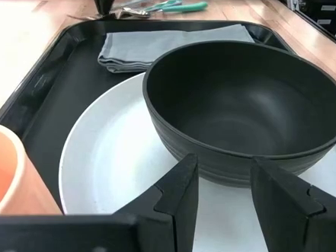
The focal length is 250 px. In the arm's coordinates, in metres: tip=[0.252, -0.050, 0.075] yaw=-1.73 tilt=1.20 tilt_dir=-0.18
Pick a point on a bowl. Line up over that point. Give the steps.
Bowl: pixel (250, 107)
Spot straight below the gripper: (209, 247)
Error right in the image ≈ 0.041 m
Error up in the image ≈ 0.123 m
Image right, in the arm's axes = (cos(yaw), sin(yaw)) = (cos(-1.73), sin(-1.73)) = (-0.159, -0.987)
Image up, in the arm's axes = (-sin(yaw), cos(yaw)) = (0.987, -0.159)
Move = error right * image right + error up * image up = 0.041 * (-0.159, -0.987) + 0.123 * (0.987, -0.159) = (0.115, -0.060) m
Goal = tip + move = (0.252, -0.050) + (0.115, -0.060) = (0.367, -0.110) m
Distance to move = sqrt(0.115^2 + (-0.060)^2) = 0.130 m
Lined up before the move (within 0.02 m)? 0.130 >= 0.02, so no
